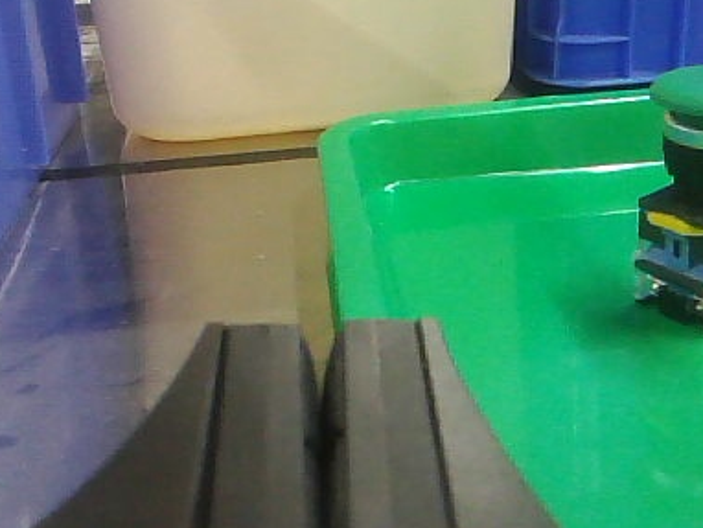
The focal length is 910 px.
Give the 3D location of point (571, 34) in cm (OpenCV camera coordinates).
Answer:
(12.1, -12.7, 49.5)

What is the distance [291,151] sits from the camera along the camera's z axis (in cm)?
45.9

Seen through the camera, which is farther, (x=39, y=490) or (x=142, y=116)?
(x=142, y=116)

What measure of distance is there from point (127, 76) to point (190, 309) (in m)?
0.186

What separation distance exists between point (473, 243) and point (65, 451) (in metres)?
0.171

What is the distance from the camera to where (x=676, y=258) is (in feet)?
0.933

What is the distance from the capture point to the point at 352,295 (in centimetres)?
26.5

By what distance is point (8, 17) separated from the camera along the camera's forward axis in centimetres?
38.4

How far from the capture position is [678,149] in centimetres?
27.3

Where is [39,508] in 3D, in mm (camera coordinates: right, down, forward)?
(-80, 62, 240)

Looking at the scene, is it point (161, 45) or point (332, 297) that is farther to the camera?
point (161, 45)

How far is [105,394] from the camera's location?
0.283 metres

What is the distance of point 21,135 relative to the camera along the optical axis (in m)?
0.411

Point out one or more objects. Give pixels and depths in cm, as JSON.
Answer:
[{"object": "glossy green tray", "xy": [488, 361], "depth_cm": 28.4}]

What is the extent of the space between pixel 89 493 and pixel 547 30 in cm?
46.7

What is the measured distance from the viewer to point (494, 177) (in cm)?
40.9

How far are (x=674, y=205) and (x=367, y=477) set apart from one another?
0.223 meters
